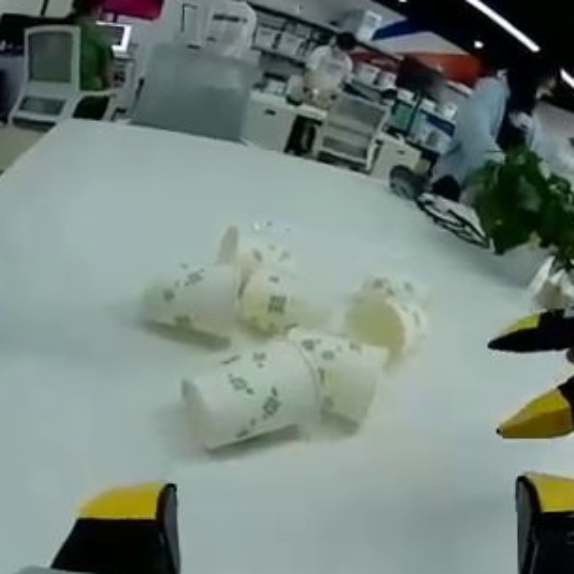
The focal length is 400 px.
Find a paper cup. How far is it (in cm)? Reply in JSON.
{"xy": [264, 390], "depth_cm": 26.4}
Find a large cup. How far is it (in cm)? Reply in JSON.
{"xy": [394, 324], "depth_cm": 40.0}
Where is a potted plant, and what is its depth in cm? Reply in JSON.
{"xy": [535, 217], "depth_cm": 80.4}
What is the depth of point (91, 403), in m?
0.247
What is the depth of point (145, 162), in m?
0.705
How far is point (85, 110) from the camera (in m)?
1.484
